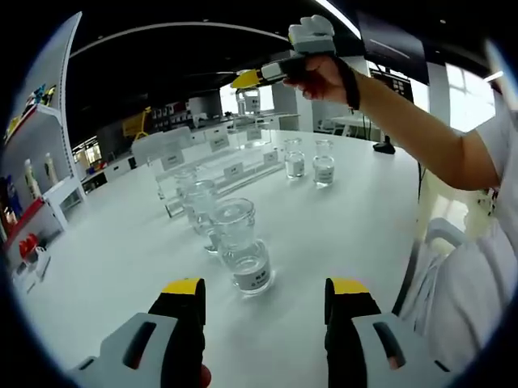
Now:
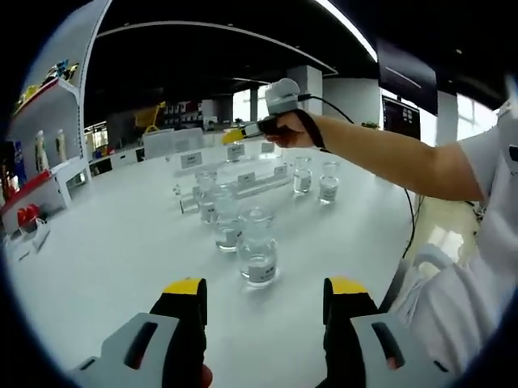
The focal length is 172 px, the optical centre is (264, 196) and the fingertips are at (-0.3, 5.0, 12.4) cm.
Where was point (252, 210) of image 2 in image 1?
[226, 210]
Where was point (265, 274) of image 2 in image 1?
[255, 281]
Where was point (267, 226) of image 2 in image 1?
[249, 225]
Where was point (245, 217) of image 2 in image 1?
[219, 219]
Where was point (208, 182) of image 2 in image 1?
[188, 181]
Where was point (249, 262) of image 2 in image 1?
[236, 269]
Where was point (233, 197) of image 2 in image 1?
[211, 194]
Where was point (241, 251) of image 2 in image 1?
[225, 257]
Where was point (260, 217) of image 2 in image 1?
[236, 216]
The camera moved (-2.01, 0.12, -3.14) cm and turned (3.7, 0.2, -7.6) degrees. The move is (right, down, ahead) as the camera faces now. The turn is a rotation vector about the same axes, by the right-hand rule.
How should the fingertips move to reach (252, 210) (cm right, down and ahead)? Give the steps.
Same point in image 1: (226, 210)
Lens distortion: small
Corrected for the turn = (226, 210) rotated by (-3.7, -0.2, 7.6) degrees = (223, 216)
Shift in x = 223 - 252 = -29 px
Pixels from centre = 223 - 264 = -41 px
Depth = (focal length * move right - pixels from centre * move ahead) / shift = (172 * (-2.01) - (-41) * (-3.14)) / (-29) = (-345.72 - 128.74) / (-29) = -474.46 / (-29) = 16.4 cm
Right of the camera = (x - centre x) * depth / focal length = (252 - 264) * 16.4 / 172 = -1.1 cm
Down from the camera = (y - centre y) * depth / focal length = (210 - 196) * 16.4 / 172 = 1.3 cm
Offset = (right, down, depth) - fingertips = (-1.1, 1.3, 16.4) - (-0.3, 5.0, 12.4) = (-0.8, -3.7, 4.0) cm
Between the fingers? no
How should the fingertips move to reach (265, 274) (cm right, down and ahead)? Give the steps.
Same point in image 1: (255, 281)
Lens distortion: small
Corrected for the turn = (255, 281) rotated by (-3.7, -0.2, 7.6) degrees = (242, 293)
Shift in x = 242 - 265 = -23 px
Pixels from centre = 242 - 264 = -22 px
Depth = (focal length * move right - pixels from centre * move ahead) / shift = (172 * (-2.01) - (-22) * (-3.14)) / (-23) = (-345.72 - 69.08) / (-23) = -414.8 / (-23) = 18.0 cm
Right of the camera ~ 0.1 cm
Down from the camera ~ 8.8 cm
Offset = (right, down, depth) - fingertips = (0.1, 8.8, 18.0) - (-0.3, 5.0, 12.4) = (0.4, 3.8, 5.6) cm
Between the fingers? no
